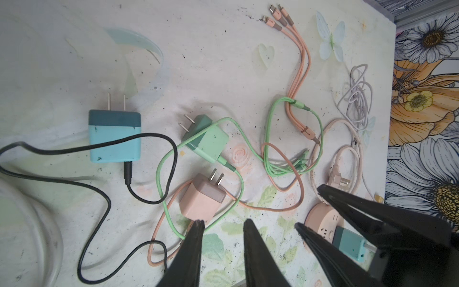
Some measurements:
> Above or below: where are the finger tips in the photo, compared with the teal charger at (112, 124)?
Below.
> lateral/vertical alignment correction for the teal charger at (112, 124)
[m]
Left by 0.099 meters; up by 0.032 meters.
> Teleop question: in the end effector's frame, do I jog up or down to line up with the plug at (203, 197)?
Down.
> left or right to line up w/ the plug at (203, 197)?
Left.
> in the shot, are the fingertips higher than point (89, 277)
Yes.
